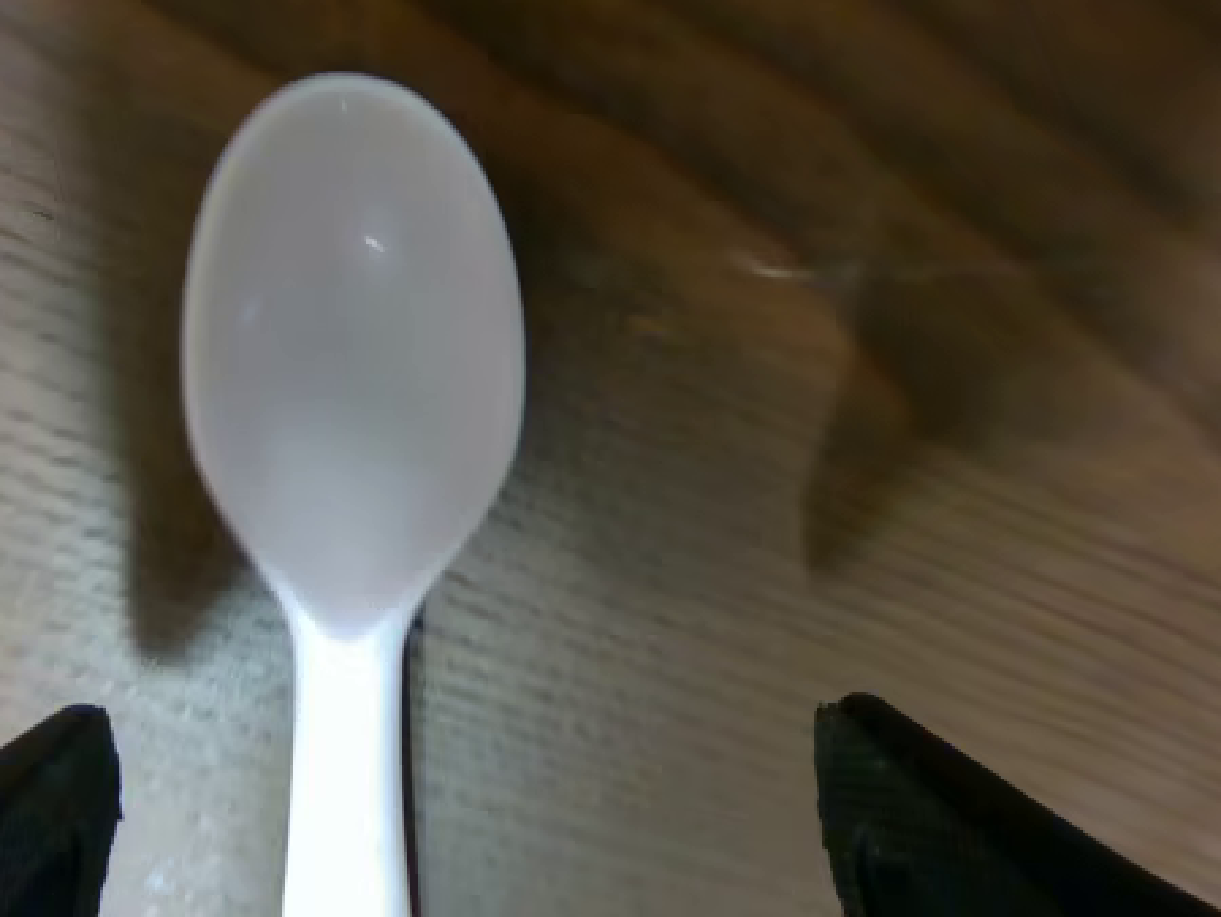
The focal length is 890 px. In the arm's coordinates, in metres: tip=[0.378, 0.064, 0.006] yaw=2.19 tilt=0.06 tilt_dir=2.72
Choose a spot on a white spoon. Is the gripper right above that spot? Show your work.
White spoon: at (354, 321)
Where the gripper would land: (482, 642)
Gap right in the picture: about -0.012 m
Gap up in the picture: about 0.045 m
Picture right, in the arm's axes = (cos(yaw), sin(yaw)) = (cos(2.19), sin(2.19)) = (-0.580, 0.814)
Picture up, in the arm's axes = (-sin(yaw), cos(yaw)) = (-0.814, -0.580)
Move = gap right * picture right + gap up * picture up = -0.012 * (-0.580, 0.814) + 0.045 * (-0.814, -0.580) = (-0.030, -0.036) m
New position = tip + move = (0.378, 0.064) + (-0.030, -0.036) = (0.348, 0.028) m
Distance to move = sqrt((-0.030)^2 + (-0.036)^2) = 0.047 m
Lined up (within 0.02 m)? 0.047 >= 0.02, so no
